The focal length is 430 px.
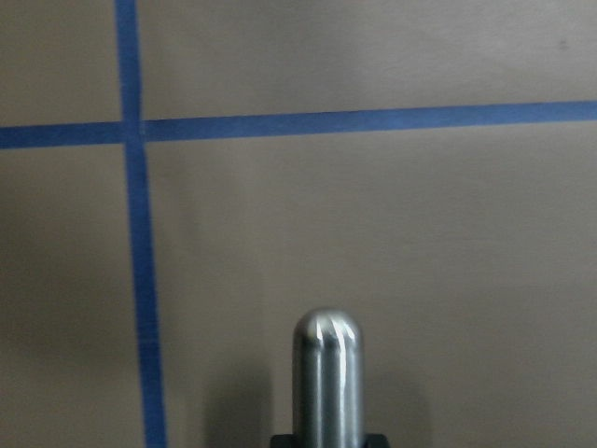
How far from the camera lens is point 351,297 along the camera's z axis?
0.643 feet

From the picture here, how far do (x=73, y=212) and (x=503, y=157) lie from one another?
7.74 inches

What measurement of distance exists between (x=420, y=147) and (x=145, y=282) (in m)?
0.14

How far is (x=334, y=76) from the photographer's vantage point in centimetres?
19.9

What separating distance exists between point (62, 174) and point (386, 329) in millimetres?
159

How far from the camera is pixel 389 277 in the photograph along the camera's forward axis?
0.20 metres

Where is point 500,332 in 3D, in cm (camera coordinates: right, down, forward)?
(9.3, 4.9, 20.1)

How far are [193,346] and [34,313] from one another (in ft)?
0.23

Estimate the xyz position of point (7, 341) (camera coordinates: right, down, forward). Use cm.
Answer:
(-12.5, 4.9, 18.6)

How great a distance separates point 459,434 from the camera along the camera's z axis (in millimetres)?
198

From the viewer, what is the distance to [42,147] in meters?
0.19

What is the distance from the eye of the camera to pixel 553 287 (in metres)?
0.20

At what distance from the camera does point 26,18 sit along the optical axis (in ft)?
0.62

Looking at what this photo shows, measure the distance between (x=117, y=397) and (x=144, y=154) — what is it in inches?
4.19

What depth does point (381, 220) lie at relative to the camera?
198 mm

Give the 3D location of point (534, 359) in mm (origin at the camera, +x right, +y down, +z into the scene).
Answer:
(109, 62, 201)

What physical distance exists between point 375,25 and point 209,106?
0.09 m

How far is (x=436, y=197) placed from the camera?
201 millimetres
